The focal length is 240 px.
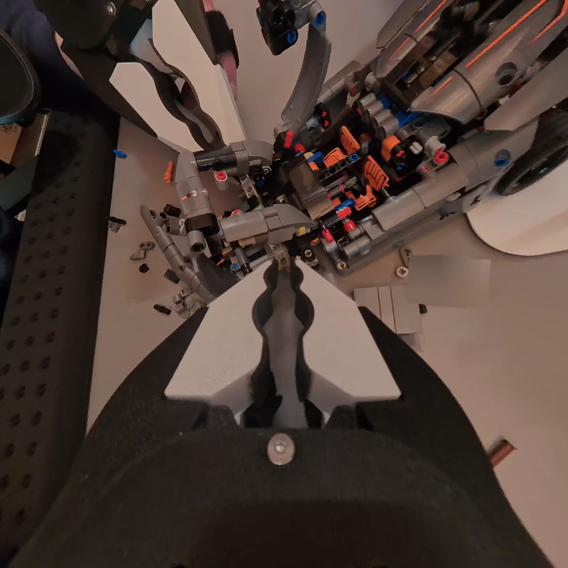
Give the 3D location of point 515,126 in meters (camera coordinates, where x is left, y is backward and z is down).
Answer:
(-0.102, -0.105, -0.069)

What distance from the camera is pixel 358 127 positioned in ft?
0.526

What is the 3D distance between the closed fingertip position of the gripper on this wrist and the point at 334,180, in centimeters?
6.1

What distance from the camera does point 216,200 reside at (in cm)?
23.4

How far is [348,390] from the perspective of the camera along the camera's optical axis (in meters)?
0.065

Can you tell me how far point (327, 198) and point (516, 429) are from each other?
17.1 cm

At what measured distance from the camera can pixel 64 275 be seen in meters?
0.229

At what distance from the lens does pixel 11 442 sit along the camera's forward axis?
0.192 meters

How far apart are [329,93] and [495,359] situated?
7.74 inches

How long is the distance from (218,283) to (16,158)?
7.834 ft

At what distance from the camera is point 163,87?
16.2cm

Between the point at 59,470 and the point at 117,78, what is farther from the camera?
the point at 59,470

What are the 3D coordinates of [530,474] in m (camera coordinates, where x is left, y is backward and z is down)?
(-0.132, -0.128, 0.102)

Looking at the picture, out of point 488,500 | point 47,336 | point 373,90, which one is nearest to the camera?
point 488,500

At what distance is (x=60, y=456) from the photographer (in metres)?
0.186

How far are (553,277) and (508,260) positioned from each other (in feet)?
0.080

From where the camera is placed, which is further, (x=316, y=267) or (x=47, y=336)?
(x=47, y=336)

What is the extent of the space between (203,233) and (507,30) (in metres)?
0.157

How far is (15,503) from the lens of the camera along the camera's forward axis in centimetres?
17.7

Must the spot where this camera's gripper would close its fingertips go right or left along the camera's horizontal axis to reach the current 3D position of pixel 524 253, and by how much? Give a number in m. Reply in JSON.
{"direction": "right", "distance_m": 0.154}

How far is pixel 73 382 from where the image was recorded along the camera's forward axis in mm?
204

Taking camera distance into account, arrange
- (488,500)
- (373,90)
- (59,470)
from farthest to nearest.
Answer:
(59,470) → (373,90) → (488,500)

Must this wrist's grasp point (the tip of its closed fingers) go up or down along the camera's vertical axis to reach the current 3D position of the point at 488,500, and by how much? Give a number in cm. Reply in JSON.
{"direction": "down", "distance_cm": 5.7}

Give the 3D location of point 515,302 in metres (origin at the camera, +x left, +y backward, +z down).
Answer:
(-0.145, -0.150, 0.012)

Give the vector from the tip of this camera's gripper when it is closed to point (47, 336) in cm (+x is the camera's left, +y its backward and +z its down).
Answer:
(21.3, -6.1, 6.2)

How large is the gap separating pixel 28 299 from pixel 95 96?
251 mm
